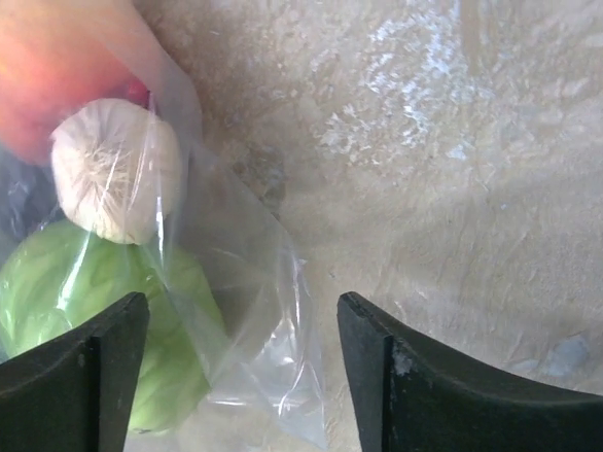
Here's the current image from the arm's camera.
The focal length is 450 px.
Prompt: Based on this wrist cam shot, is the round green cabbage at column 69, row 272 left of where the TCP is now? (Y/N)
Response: Y

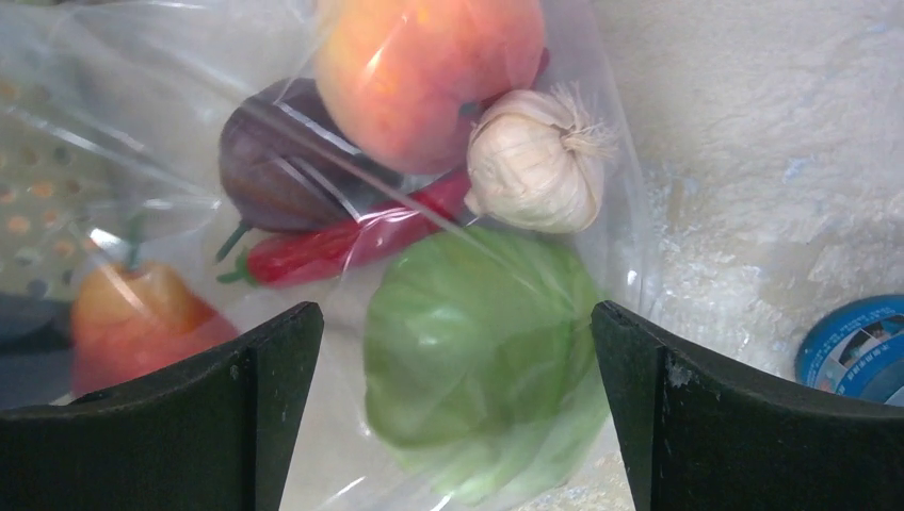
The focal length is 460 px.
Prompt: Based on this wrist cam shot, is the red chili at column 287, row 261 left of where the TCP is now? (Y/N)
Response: Y

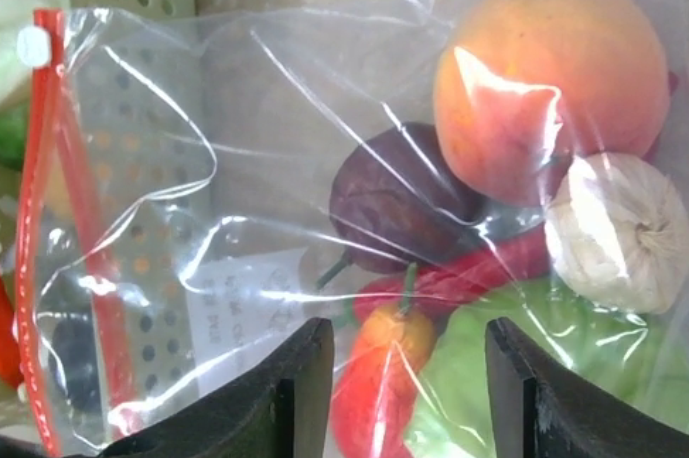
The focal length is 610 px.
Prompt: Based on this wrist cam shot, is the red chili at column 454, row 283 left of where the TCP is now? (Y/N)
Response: N

